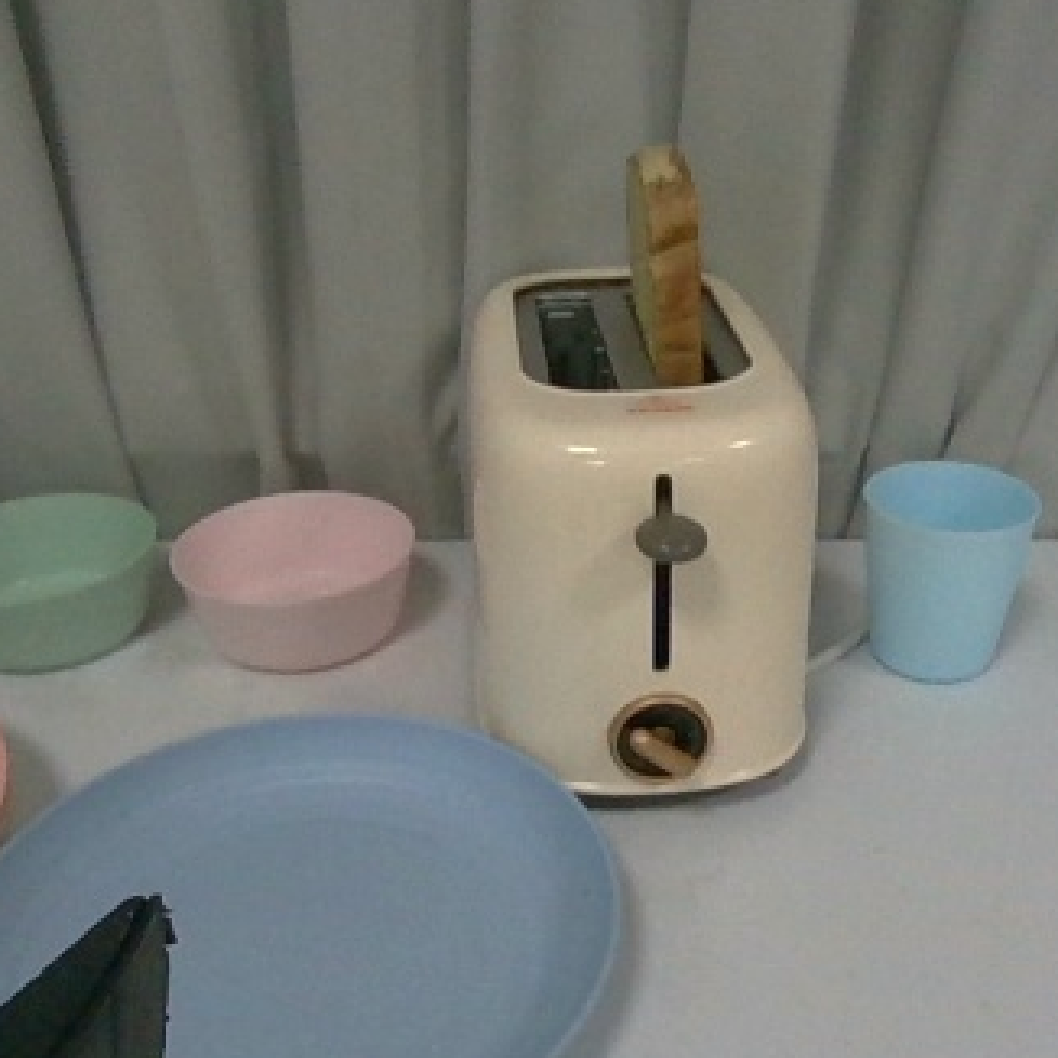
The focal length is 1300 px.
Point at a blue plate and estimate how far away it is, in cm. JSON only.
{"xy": [394, 900], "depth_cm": 47.1}
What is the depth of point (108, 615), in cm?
61.7
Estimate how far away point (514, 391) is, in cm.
48.0
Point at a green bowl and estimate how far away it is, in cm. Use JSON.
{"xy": [76, 553], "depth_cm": 67.9}
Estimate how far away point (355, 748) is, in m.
0.53
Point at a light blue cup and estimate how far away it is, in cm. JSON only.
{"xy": [949, 520], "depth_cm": 60.7}
